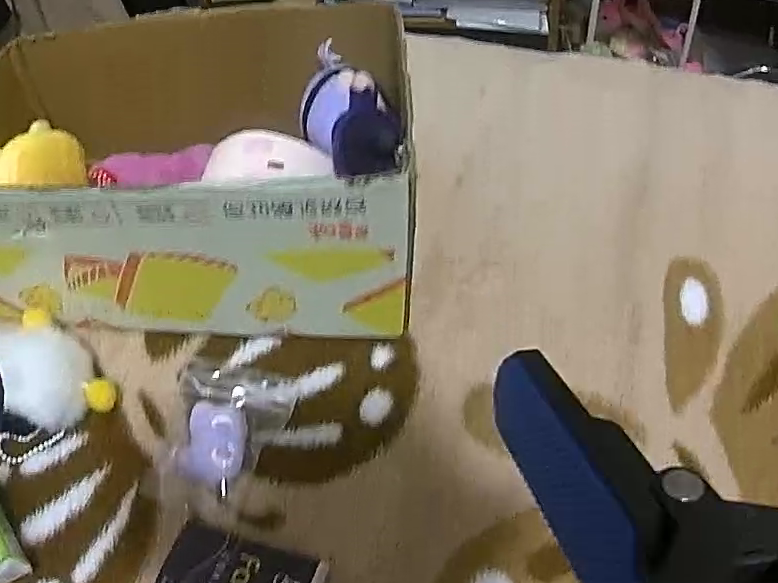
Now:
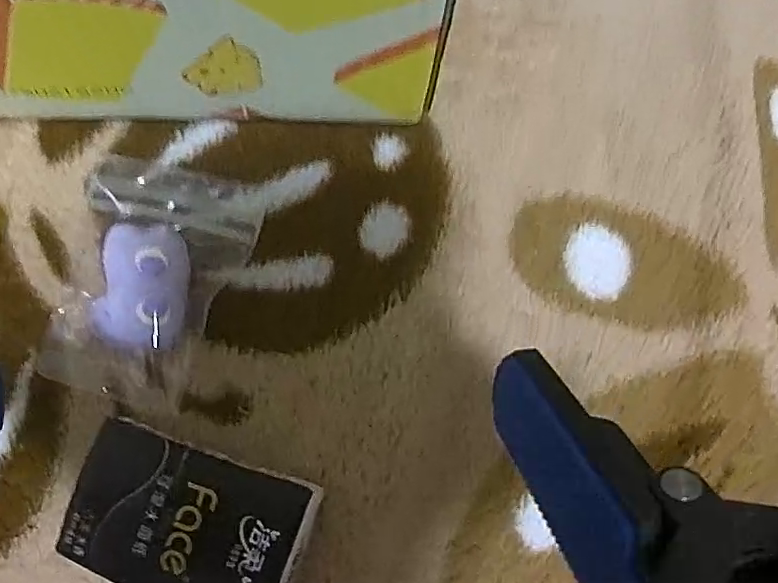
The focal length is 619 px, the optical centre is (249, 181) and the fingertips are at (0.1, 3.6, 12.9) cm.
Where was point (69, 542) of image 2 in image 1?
out of view
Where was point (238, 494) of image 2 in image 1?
[273, 563]
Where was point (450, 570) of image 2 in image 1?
out of view
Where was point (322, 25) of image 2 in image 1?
[333, 279]
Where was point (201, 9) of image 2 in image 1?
[259, 270]
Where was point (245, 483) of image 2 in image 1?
[278, 558]
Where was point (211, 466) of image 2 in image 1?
[256, 548]
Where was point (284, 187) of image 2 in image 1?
[311, 380]
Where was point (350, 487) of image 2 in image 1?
[349, 567]
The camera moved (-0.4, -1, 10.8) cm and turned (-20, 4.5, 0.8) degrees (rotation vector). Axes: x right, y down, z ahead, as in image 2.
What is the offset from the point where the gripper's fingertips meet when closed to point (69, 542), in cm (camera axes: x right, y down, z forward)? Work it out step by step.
Same point in image 1: out of view, so can't triangulate
Depth ≈ 14.5 cm
Right of the camera ≈ -5.0 cm
Down from the camera ≈ 10.0 cm
Offset = (right, down, depth) − fingertips = (-5.0, 10.0, 14.5) − (0.1, 3.6, 12.9) = (-5.1, 6.4, 1.6) cm
Between the fingers? no
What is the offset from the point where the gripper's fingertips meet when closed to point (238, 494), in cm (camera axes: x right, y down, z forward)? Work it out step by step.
Same point in image 1: (273, 563)
Lens distortion: too large to triangulate
Depth ≈ 14.4 cm
Right of the camera ≈ -0.3 cm
Down from the camera ≈ 8.0 cm
Offset = (right, down, depth) − fingertips = (-0.3, 8.0, 14.4) − (0.1, 3.6, 12.9) = (-0.4, 4.4, 1.5) cm
Between the fingers? no
